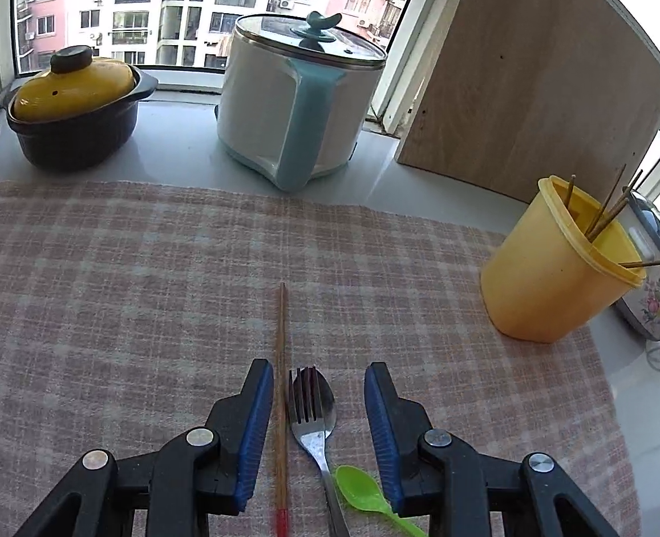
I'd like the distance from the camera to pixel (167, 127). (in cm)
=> Approximately 39.0 centimeters
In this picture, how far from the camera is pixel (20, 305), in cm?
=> Approximately 19.7 centimeters
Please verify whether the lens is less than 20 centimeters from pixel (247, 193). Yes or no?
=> No
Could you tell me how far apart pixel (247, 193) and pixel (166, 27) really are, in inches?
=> Approximately 13.2 inches
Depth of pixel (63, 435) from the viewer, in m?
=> Approximately 0.161 meters
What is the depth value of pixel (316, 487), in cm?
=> Approximately 19.8 centimeters
